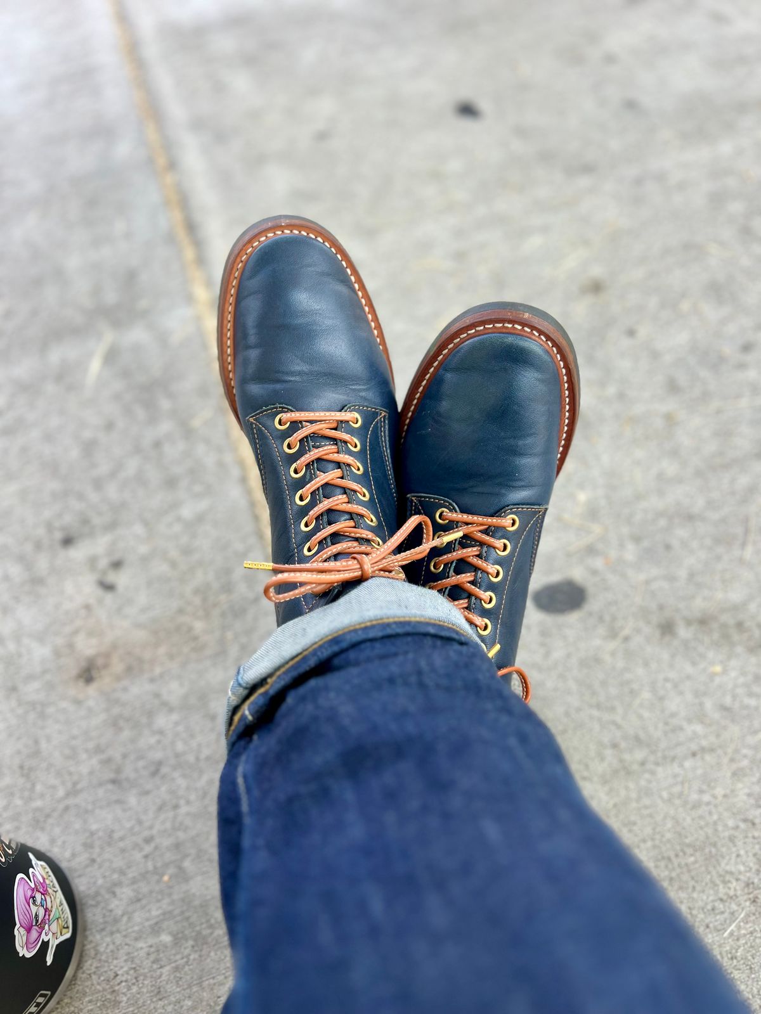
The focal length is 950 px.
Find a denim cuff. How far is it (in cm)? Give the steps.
Position in the image: (339, 622)
Opposite edges: (236, 674), (442, 596)
Size in the image = √((442 − 236)² + (674 − 596)²) = 220 px
Real size ≈ 15.0 cm
Depth = focal length × real size ÷ size in the image = 950 × 15.0 ÷ 220 = 64.8 cm
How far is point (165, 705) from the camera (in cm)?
87.6
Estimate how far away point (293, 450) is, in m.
0.847
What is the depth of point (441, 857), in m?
0.517
